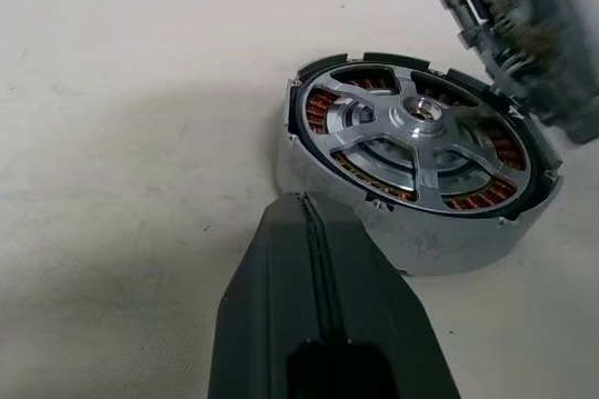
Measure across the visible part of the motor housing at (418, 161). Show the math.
Actual size: about 8.7 cm
Edges: (294, 78), (525, 232)
Apparent size = sqrt((525 - 294)^2 + (232 - 78)^2) = 278 px
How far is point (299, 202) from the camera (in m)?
0.088
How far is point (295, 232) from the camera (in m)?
0.073
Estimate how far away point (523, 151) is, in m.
0.136
